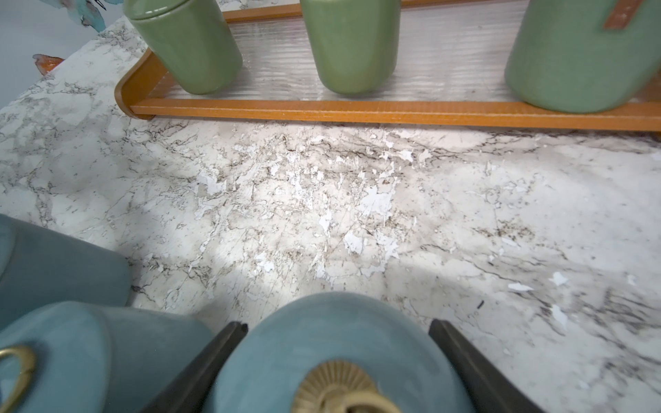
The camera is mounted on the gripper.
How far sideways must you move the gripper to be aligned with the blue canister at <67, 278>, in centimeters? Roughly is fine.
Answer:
Left by 16cm.
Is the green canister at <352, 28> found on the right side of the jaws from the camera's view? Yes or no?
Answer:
Yes.
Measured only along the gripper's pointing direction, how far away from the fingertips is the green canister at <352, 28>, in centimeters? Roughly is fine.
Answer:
13cm.
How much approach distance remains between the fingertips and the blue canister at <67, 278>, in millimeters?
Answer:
42mm.
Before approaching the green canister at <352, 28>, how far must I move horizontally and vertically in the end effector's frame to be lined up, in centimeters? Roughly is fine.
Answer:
Right by 1cm, up by 12cm.
